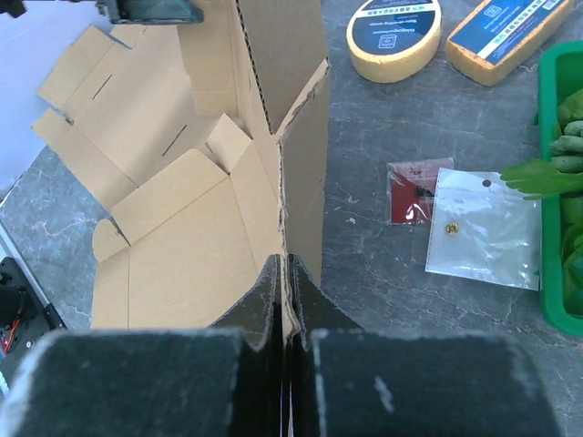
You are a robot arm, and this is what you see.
**Pixel (181, 124) farther than pixel (315, 301) by? Reply in plain English.**
Pixel (181, 124) is farther by 454 millimeters.

**Any idea how far pixel (181, 124) is from pixel (485, 14)? Reply in plain English.**
roughly 420 millimeters

**What's the depth of pixel (227, 50) in this frame? Reply in plain English.**
Pixel (227, 50) sits about 434 millimeters away.

**Measure pixel (384, 20) to pixel (315, 301), straight line. Reply in plain English.**
Estimated: 424 millimeters.

